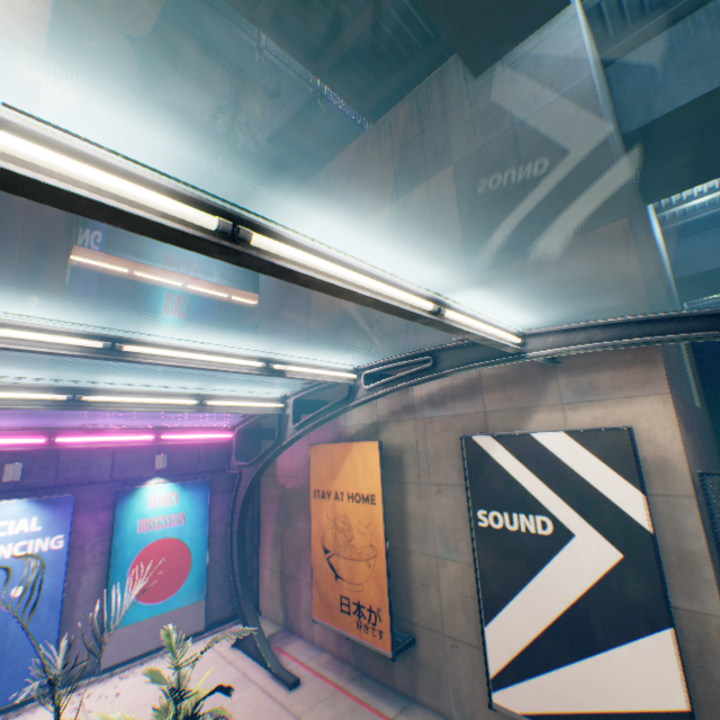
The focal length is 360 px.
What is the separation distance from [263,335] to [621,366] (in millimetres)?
11799

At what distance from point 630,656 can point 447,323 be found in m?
5.13

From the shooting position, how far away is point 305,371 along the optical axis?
7.00m

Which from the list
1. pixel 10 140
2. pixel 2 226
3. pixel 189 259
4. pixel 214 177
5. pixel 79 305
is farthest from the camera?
pixel 79 305

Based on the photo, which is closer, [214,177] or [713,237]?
[214,177]

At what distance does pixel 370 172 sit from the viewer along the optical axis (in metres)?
11.0

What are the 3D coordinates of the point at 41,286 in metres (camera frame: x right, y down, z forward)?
(-14.88, -3.44, 16.80)

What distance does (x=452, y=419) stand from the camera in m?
8.00

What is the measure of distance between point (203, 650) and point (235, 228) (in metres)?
6.39

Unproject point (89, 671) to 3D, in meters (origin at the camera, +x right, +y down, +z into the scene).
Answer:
(-6.82, 7.84, 9.07)

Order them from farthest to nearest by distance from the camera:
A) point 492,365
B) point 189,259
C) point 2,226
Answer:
point 189,259 → point 2,226 → point 492,365

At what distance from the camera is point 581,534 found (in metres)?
5.32

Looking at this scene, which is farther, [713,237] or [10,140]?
[713,237]

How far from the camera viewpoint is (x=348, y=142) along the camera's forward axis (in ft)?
46.0

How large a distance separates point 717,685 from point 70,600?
12878 millimetres

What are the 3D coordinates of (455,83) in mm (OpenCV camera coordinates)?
(2397, -6965, 9078)

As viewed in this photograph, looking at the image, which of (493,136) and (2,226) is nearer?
(493,136)

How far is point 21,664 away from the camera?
8.20 meters

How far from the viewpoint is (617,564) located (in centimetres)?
498

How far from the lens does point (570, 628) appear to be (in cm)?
527

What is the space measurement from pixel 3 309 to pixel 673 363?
78.3 ft

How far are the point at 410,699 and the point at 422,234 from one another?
35.2ft

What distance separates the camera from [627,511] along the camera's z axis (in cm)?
497
